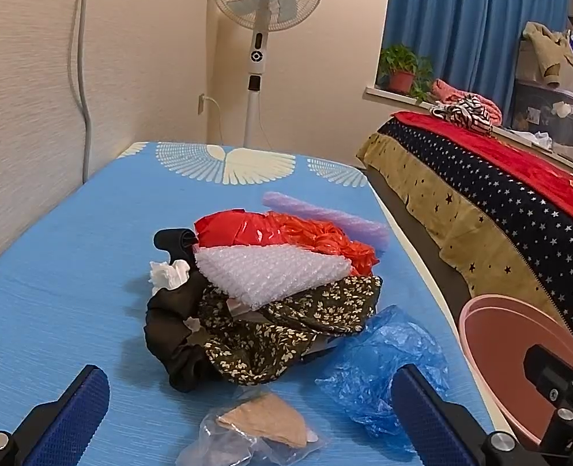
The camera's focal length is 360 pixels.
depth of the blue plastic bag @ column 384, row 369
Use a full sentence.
From the viewpoint of this photo, the blue plastic bag @ column 384, row 369 is 0.226 metres away.
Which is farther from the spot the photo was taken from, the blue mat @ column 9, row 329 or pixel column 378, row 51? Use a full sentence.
When the blue mat @ column 9, row 329 and pixel column 378, row 51 are compared by camera distance, the farther is pixel column 378, row 51.
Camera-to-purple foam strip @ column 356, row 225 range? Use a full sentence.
The scene depth at the purple foam strip @ column 356, row 225 is 0.370 metres.
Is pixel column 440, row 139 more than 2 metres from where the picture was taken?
no
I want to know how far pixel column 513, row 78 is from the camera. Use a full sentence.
Measured from the camera, pixel column 513, row 78 is 2.143 metres away.
